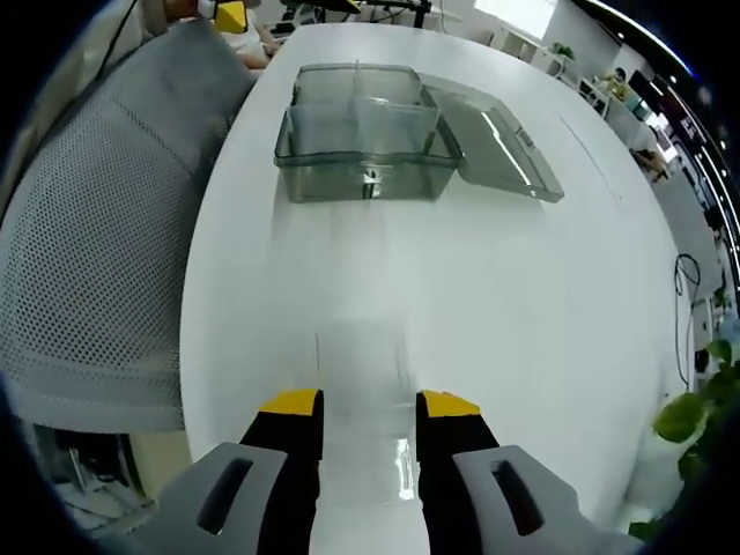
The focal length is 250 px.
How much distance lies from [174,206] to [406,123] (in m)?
0.212

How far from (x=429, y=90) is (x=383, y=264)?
0.202m

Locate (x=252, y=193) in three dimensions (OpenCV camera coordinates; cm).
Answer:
(-9.2, -7.0, 16.6)

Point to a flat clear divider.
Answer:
(364,370)

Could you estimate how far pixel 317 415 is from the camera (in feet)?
0.282

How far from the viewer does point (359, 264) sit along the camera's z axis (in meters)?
0.154

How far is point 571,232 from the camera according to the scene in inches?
7.33

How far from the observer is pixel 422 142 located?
174 millimetres

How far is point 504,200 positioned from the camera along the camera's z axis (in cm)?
18.6

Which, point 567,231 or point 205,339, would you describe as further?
point 567,231

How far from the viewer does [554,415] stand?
0.418 feet

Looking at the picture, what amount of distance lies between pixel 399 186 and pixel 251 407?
16.9cm

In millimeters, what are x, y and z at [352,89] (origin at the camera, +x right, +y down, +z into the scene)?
(-20, -208, 203)

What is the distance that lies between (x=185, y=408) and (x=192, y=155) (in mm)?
243

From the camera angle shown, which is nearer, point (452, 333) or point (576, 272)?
point (452, 333)

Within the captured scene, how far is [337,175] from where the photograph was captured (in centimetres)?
13.8

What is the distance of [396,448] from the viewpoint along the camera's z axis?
118mm

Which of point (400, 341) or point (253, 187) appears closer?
point (400, 341)
